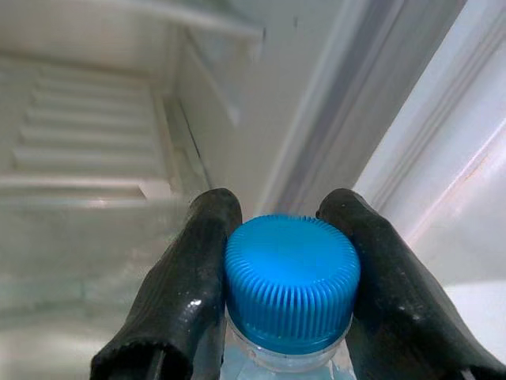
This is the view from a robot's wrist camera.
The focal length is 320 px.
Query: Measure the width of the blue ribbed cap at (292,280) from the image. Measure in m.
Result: 0.027 m, roughly.
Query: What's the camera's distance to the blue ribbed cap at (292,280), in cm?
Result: 6.3 cm, roughly.
